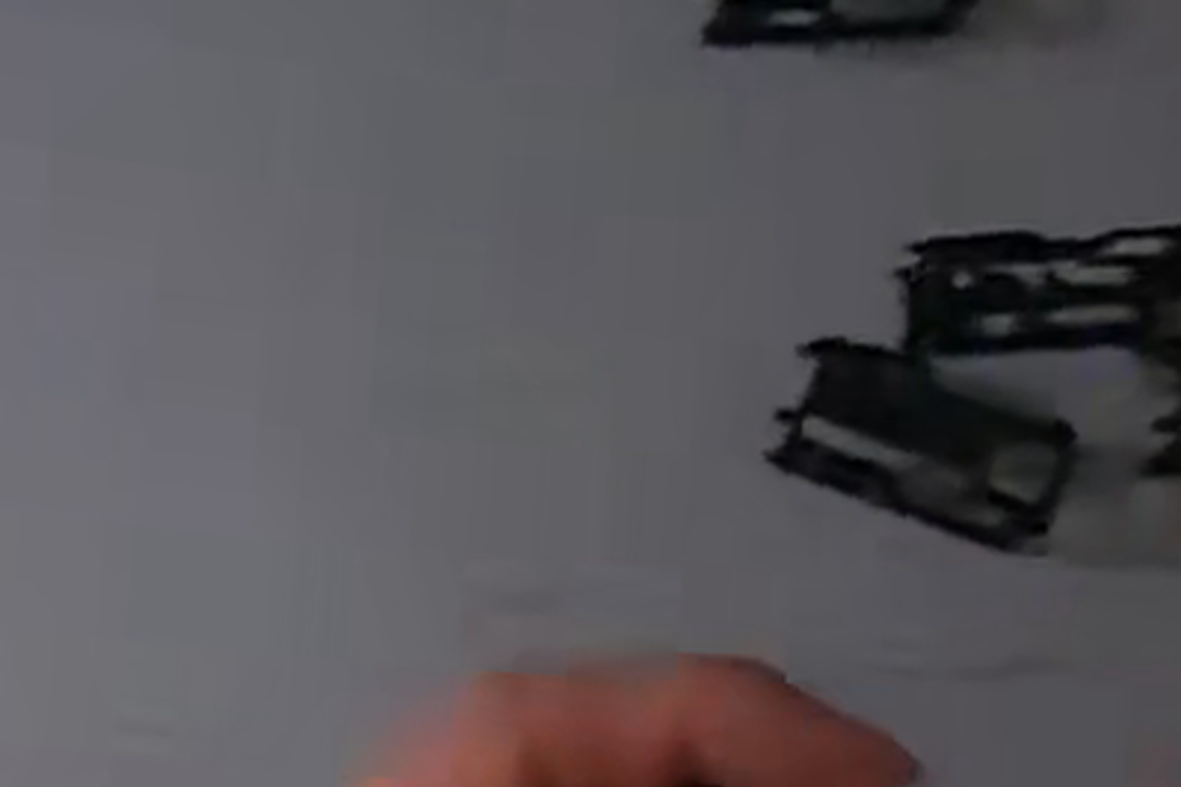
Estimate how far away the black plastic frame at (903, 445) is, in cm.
30.4
